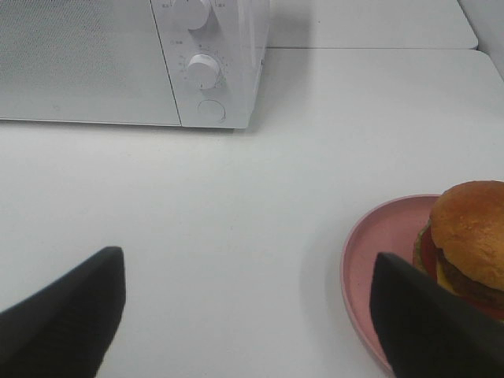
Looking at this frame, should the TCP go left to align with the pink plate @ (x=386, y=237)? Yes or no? no
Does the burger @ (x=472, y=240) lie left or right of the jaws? right
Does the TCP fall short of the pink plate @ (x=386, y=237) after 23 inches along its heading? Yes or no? no
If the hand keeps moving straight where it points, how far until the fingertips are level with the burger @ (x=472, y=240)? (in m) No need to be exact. 0.12 metres
